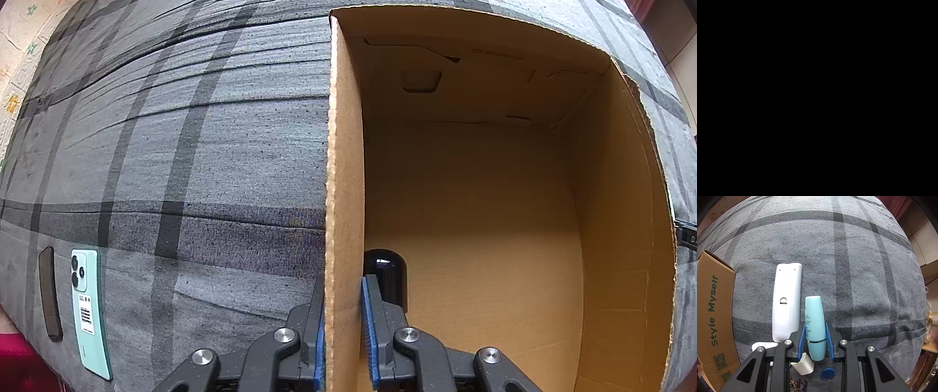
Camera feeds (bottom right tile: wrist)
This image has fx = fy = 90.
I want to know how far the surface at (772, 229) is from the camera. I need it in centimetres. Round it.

16 cm

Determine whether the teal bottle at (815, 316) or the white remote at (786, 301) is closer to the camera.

the teal bottle

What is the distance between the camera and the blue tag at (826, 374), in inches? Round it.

5 in

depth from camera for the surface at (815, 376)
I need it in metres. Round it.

0.13 m

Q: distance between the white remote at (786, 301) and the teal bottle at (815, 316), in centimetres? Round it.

5 cm

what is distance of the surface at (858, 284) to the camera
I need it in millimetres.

148 mm

